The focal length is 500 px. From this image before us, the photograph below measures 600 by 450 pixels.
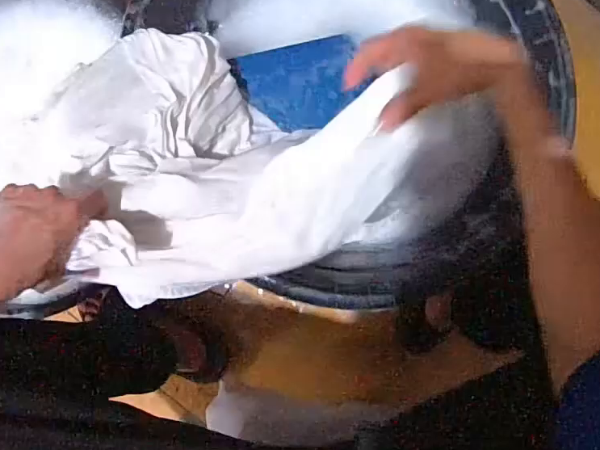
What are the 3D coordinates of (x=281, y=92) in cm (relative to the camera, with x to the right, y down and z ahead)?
(-1.9, -15.4, 56.5)

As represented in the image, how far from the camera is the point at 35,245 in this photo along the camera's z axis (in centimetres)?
32.0

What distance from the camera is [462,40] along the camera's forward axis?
1.134 feet

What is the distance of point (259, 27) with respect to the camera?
2.180 ft

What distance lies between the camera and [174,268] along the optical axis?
1.425 feet

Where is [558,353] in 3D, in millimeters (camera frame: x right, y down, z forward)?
(213, 104, 354)

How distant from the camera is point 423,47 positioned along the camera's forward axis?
35.7cm

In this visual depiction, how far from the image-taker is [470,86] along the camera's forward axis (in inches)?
13.69

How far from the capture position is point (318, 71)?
60.2cm

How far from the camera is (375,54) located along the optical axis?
15.79 inches

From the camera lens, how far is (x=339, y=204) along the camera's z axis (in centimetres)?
45.1
